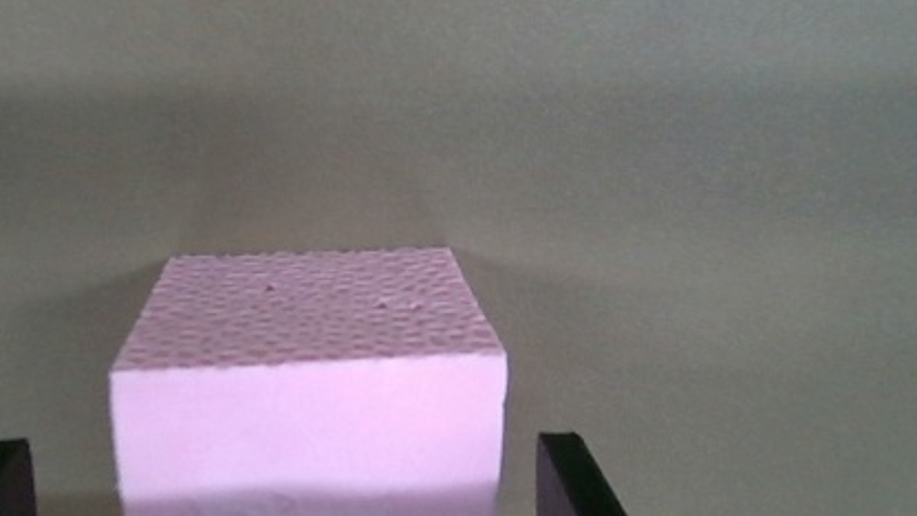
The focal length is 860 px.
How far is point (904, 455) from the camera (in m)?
0.196
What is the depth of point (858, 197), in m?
0.185
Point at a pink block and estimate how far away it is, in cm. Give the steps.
Location: (309, 400)
Edge pixels: (117, 457), (499, 457)
Span in pixels = 499 − 117 = 382 px
True span ≈ 5.6 cm
Depth = focal length × true span ÷ span in pixels = 860 × 5.6 ÷ 382 = 12.6 cm
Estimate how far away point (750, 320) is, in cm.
18.9
